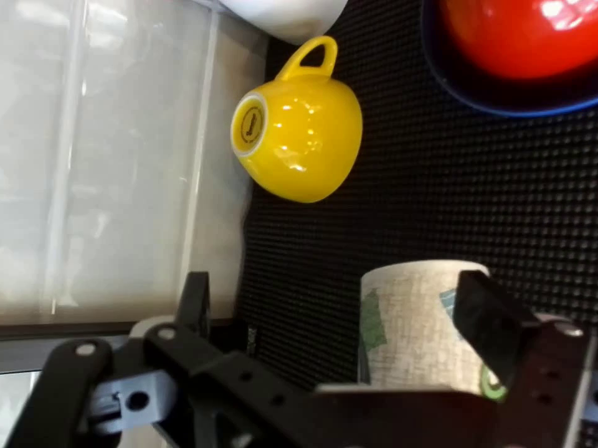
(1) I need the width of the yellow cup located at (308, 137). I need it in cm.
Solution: 9 cm
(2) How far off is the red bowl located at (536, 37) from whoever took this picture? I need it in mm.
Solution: 182 mm
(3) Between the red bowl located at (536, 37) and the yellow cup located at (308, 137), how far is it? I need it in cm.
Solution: 14 cm
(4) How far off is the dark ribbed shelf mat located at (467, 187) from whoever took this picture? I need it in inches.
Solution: 9 in
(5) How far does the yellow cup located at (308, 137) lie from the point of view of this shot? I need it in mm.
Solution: 295 mm
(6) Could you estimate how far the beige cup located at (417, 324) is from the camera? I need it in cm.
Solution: 19 cm
